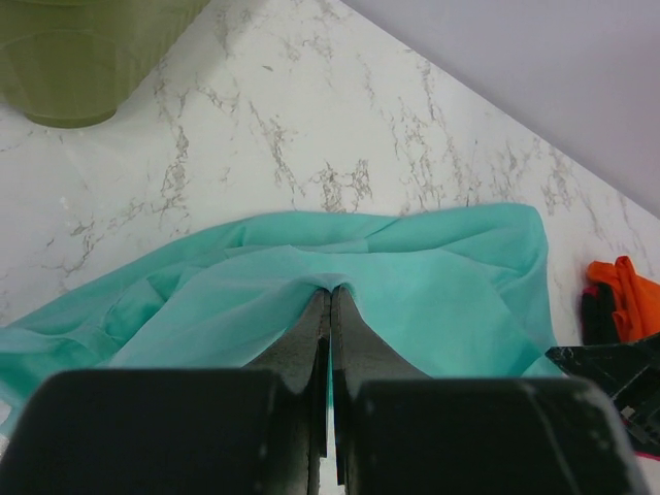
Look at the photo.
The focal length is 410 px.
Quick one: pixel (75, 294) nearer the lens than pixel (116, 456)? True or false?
False
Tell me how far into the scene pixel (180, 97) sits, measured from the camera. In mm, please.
396mm or so.
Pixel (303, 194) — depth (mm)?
It's 423mm away.
